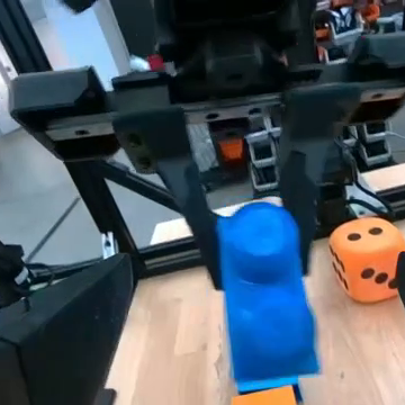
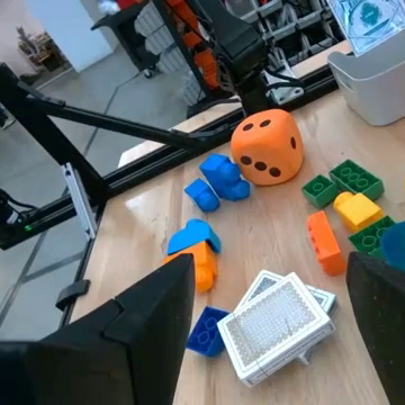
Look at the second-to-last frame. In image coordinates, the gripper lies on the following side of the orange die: left.
